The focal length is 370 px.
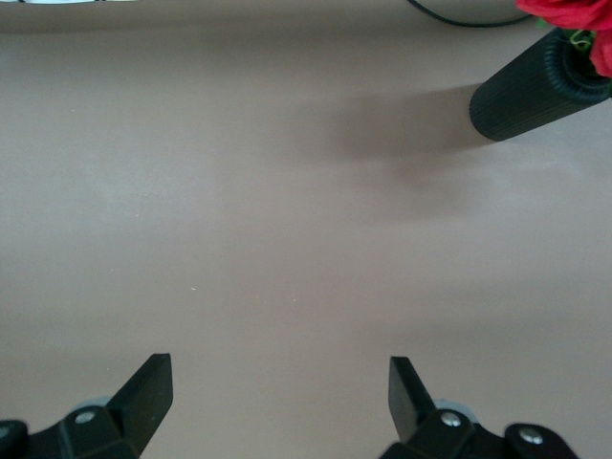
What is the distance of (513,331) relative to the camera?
1.916 ft

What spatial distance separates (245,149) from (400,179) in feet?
0.799

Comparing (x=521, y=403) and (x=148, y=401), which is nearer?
(x=148, y=401)

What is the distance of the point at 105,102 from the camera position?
0.566 meters

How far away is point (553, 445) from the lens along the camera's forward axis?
93 mm

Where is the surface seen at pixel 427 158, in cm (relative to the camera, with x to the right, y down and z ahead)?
(18.5, -11.3, 57.2)

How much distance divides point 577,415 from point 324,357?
1.371 feet

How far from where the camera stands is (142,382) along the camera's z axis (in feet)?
0.412

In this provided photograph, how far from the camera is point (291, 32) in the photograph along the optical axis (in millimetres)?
563

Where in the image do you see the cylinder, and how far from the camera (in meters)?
(535,91), 0.418 meters

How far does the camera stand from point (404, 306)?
581 millimetres

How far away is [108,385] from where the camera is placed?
1.916 ft

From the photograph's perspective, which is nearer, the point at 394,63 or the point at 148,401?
the point at 148,401

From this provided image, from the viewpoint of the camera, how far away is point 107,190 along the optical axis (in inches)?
22.49

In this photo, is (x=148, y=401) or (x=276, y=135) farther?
(x=276, y=135)

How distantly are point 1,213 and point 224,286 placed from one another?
1.198 ft

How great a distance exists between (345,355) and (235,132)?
38.8 cm

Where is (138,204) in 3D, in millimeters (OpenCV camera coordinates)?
(-264, -42, 572)
